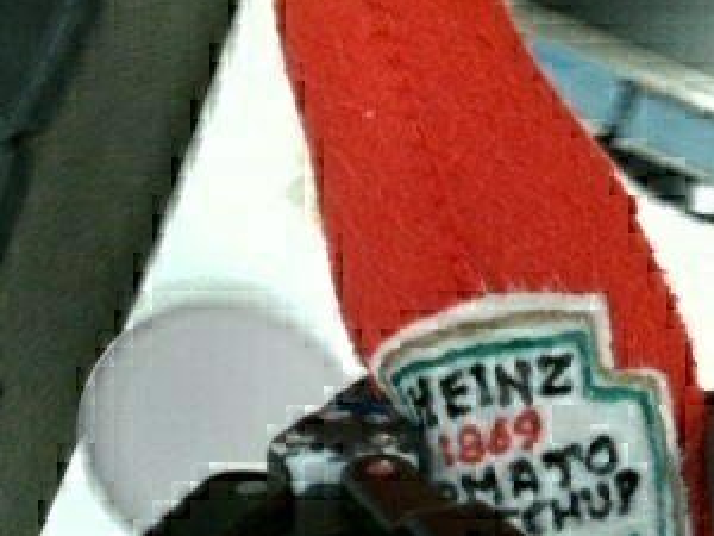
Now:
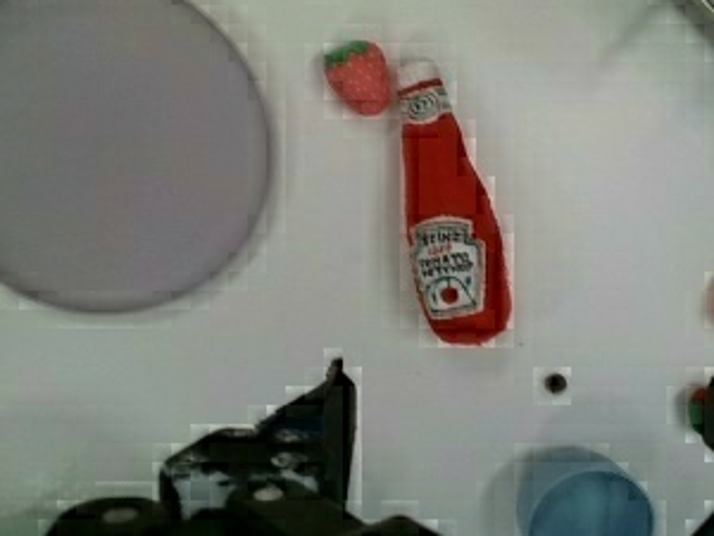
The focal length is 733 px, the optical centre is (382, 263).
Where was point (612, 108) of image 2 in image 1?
out of view
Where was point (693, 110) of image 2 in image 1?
out of view
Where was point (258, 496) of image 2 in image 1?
on the gripper
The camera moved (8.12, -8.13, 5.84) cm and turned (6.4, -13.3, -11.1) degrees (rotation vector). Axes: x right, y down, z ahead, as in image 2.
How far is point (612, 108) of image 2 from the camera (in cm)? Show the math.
Match in image 1: out of view, so can't triangulate
Depth: about 51.1 cm
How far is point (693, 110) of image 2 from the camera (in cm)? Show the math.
Match in image 1: out of view, so can't triangulate
Depth: about 50.7 cm
